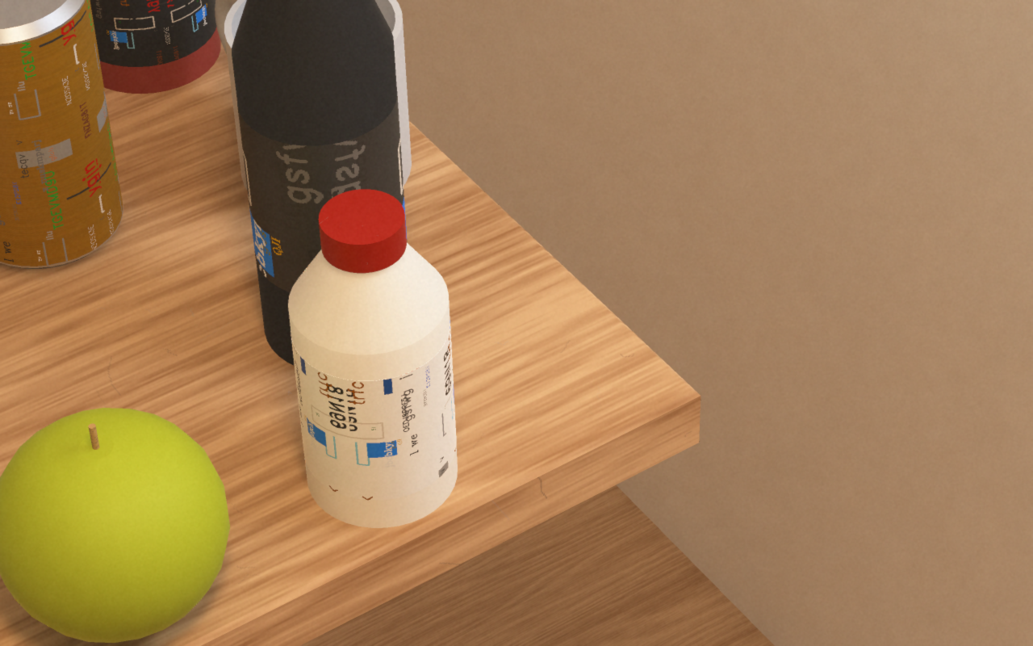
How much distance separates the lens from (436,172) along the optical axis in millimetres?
1102

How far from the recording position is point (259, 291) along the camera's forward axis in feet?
3.44

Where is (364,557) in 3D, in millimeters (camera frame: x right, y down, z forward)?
(-56, 86, 937)

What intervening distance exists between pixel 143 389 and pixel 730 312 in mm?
656

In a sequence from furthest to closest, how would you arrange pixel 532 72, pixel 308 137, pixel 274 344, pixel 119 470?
1. pixel 532 72
2. pixel 274 344
3. pixel 308 137
4. pixel 119 470

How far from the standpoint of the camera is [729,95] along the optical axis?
1494mm

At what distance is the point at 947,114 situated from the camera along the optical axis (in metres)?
1.32

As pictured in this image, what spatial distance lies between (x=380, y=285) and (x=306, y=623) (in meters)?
0.14

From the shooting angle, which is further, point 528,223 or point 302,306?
point 528,223

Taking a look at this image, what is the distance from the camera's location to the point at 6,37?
3.210 ft

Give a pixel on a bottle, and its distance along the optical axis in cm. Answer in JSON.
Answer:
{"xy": [374, 367], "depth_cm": 89.2}

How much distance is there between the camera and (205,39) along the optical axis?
114.9cm

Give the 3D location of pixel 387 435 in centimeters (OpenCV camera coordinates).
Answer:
(-4.6, 4.1, 91.6)

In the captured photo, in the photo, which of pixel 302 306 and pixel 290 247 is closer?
pixel 302 306

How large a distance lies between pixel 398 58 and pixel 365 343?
20.3 centimetres

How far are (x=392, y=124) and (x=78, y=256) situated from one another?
0.18m

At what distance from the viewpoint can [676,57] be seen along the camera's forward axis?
152.8 cm

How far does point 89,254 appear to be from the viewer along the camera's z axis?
3.499 ft
